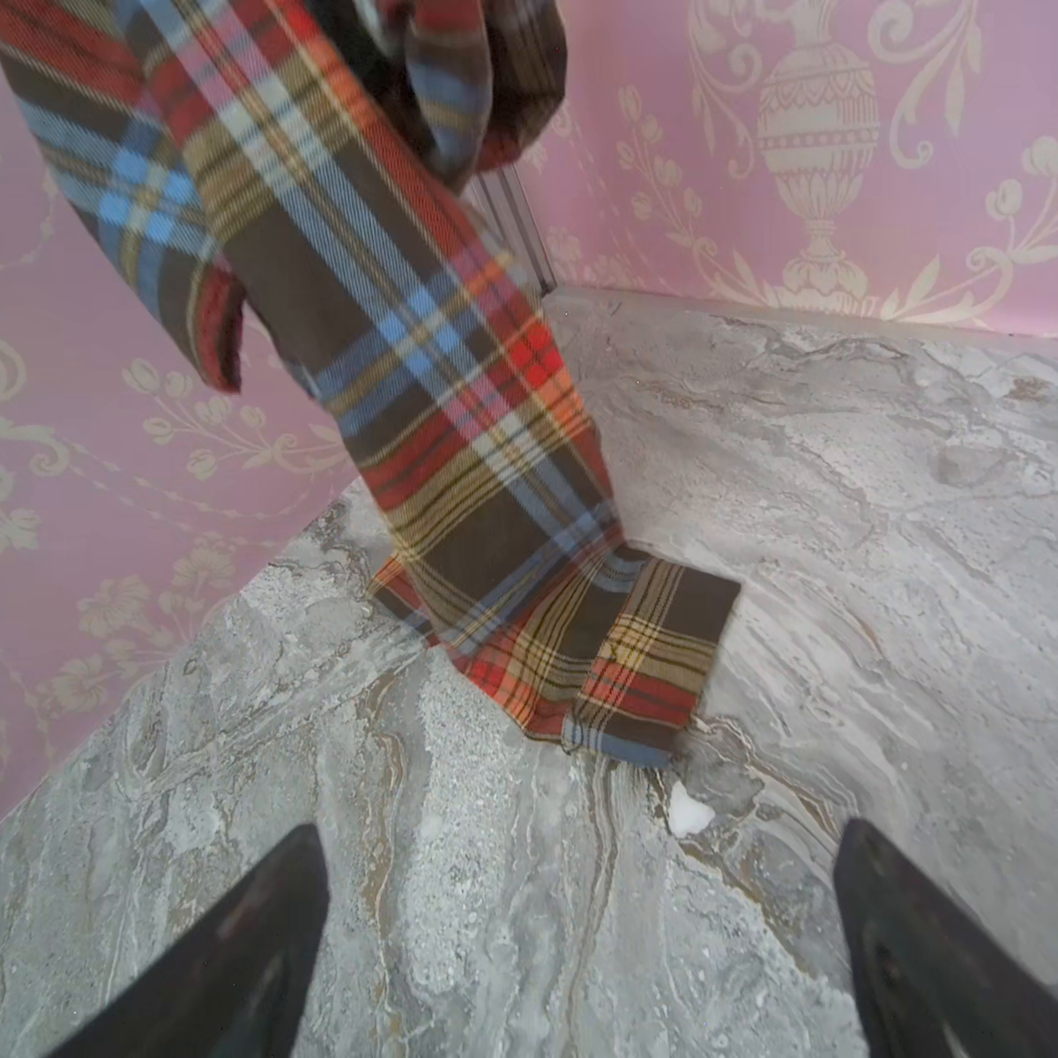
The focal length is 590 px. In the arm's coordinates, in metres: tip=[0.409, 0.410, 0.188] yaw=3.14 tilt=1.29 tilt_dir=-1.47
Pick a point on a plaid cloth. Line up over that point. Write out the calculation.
Plaid cloth: at (267, 141)
Where the gripper would land: (734, 1028)
Error right in the image ≈ -0.063 m
Error up in the image ≈ 0.166 m
Image right, in the arm's axes = (cos(yaw), sin(yaw)) = (cos(3.14), sin(3.14)) = (-1.000, 0.002)
Image up, in the arm's axes = (-sin(yaw), cos(yaw)) = (-0.002, -1.000)
Move = error right · image right + error up · image up = -0.063 · (-1.000, 0.002) + 0.166 · (-0.002, -1.000) = (0.063, -0.166) m
New position = tip + move = (0.409, 0.410) + (0.063, -0.166) = (0.472, 0.244) m
Distance to move = √(0.063² + (-0.166)²) = 0.178 m
Lined up before the move (within 0.02 m)? 0.178 ≥ 0.02, so no
